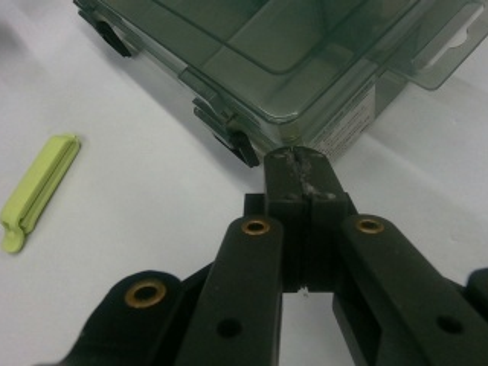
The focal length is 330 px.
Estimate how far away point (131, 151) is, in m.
0.171
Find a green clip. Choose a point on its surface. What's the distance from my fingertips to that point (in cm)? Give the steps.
Where the fingertips would meet: pixel (294, 202), depth ~ 11.2 cm
Green clip: pixel (40, 188), depth ~ 16.7 cm
Forward = object depth - fingertip depth = 16.7 - 11.2 = 5.5 cm
Right of the fingertips ~ -12.5 cm
Down from the fingertips ~ -0.4 cm
Distance = sqrt(forward**2 + right**2 + down**2) = sqrt(5.5**2 + (-12.5)**2 + (-0.4)**2) = 13.7 cm
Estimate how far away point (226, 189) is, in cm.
14.7
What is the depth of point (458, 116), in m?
0.134
